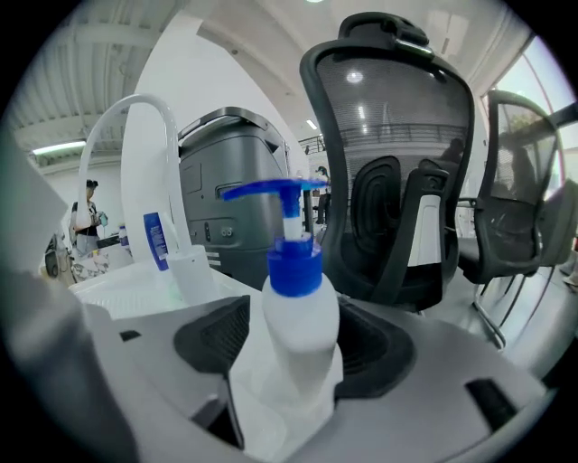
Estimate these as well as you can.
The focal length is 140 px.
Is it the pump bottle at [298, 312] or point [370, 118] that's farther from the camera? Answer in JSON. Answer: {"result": "point [370, 118]"}
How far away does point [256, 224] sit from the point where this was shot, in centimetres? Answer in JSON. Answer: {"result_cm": 52.3}
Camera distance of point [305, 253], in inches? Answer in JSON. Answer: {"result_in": 2.1}
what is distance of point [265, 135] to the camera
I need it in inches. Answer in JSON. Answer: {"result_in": 19.7}
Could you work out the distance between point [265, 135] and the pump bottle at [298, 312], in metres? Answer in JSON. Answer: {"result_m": 0.636}
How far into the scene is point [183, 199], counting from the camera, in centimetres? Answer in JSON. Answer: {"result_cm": 57.0}
